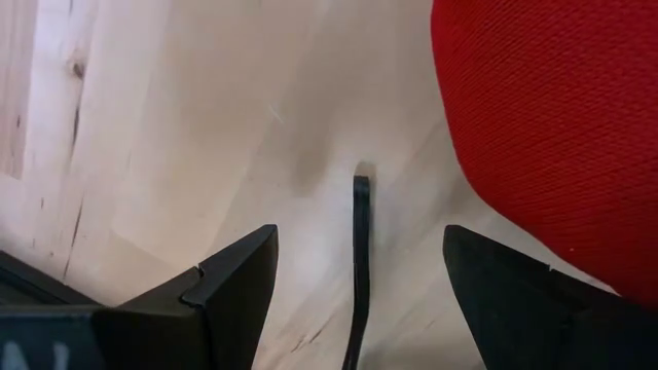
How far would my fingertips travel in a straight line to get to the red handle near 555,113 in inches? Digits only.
2.7

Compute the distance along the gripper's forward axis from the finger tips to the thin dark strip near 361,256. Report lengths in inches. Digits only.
0.6

